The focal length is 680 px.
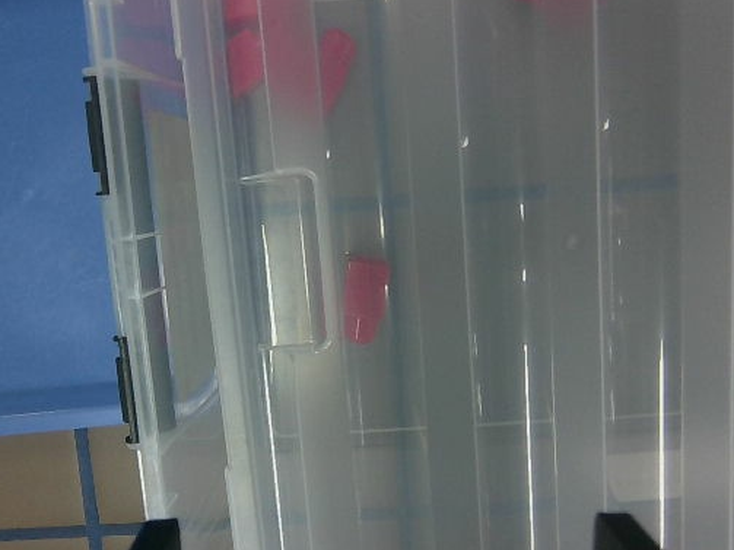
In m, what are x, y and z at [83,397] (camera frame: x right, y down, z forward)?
(-0.205, 0.089, 0.478)

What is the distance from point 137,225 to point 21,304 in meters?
0.224

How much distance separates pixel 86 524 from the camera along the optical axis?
0.505 metres

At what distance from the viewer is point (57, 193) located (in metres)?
0.466

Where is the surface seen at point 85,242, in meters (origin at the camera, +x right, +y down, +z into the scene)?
(-0.200, -0.023, 0.471)

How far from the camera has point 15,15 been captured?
447 mm

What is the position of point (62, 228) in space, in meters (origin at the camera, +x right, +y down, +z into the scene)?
(-0.216, -0.033, 0.469)

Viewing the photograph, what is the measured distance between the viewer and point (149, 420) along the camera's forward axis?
0.320 meters

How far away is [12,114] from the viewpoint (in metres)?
0.457

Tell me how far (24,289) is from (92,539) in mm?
199

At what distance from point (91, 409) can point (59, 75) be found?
0.764 ft

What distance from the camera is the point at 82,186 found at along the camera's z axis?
0.466m

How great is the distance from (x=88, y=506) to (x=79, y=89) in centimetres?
30.8

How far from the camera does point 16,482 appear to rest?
49.7 cm

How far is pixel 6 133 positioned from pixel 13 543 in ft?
1.019

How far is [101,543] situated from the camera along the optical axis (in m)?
0.508

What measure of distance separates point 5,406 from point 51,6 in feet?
0.925

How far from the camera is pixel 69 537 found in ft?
1.661
